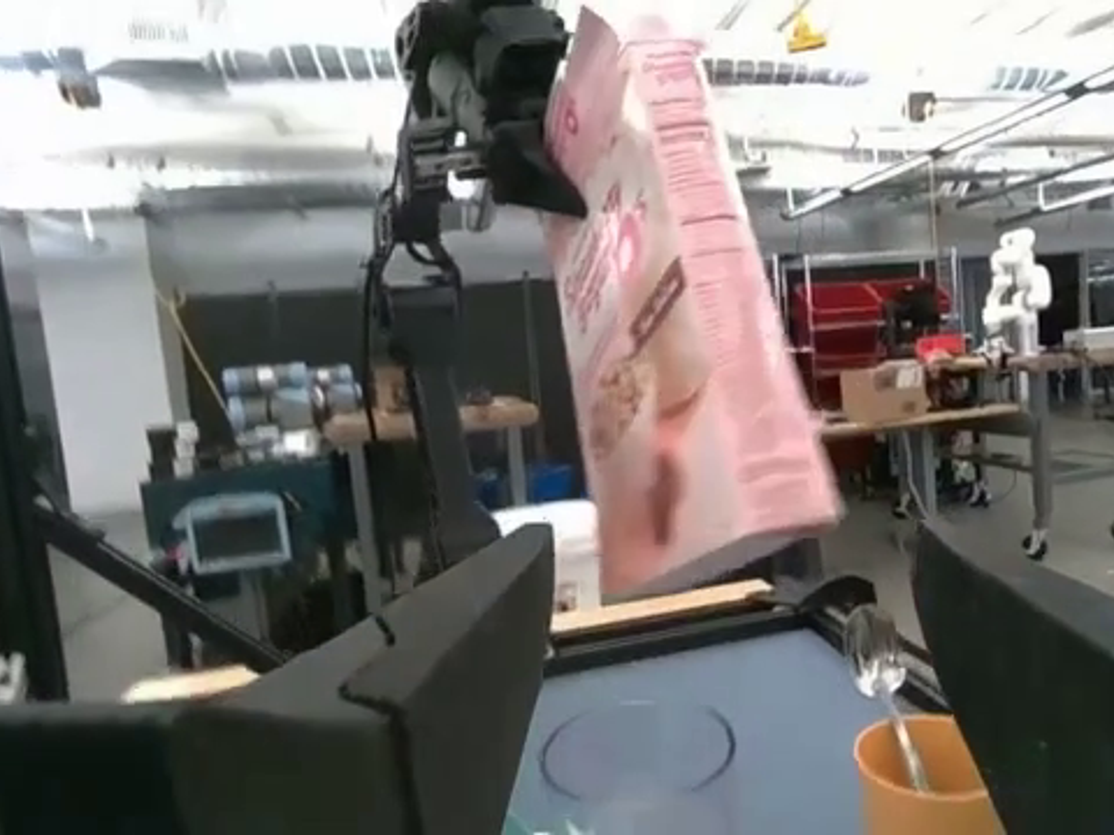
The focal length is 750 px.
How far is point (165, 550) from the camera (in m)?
2.64
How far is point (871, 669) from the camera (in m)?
0.41
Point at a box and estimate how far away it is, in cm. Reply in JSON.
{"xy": [883, 393], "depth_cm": 339.6}
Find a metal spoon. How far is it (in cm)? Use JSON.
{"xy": [873, 641], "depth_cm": 41.2}
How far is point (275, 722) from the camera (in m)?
0.04
